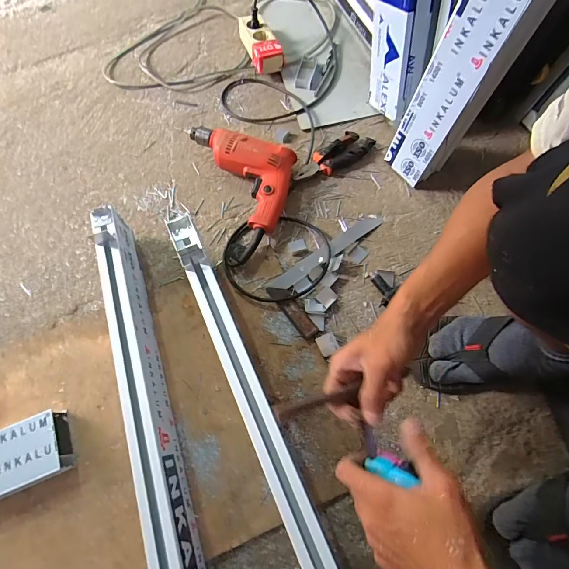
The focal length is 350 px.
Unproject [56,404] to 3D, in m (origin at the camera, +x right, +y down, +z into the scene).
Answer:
(-0.341, 0.179, 0.520)

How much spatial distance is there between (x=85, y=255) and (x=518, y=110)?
0.858 meters

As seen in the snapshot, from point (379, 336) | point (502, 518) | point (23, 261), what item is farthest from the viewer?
point (23, 261)

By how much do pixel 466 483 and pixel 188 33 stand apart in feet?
3.423

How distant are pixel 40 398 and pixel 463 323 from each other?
65.0 cm

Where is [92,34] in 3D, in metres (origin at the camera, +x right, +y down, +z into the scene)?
(-0.453, -0.591, 0.821)

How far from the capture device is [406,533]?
275 mm

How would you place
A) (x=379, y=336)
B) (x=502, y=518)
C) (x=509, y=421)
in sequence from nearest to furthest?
(x=379, y=336), (x=502, y=518), (x=509, y=421)

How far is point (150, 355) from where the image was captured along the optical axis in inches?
20.02

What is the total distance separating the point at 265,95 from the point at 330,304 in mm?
484

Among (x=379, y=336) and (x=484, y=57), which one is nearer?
(x=379, y=336)

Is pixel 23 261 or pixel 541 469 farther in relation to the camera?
pixel 23 261

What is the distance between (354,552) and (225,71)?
0.908 m

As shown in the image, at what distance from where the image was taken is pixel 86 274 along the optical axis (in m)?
0.614

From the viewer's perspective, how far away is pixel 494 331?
1.653 feet

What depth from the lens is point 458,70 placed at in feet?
1.567

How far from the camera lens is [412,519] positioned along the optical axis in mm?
277

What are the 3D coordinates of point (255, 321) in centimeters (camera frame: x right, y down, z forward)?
(-4.8, 6.1, 56.7)

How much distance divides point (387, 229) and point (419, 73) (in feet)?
0.894

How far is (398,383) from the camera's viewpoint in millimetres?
371

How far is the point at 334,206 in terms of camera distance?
2.128 feet

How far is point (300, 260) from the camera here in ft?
1.995

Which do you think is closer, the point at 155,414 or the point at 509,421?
the point at 155,414
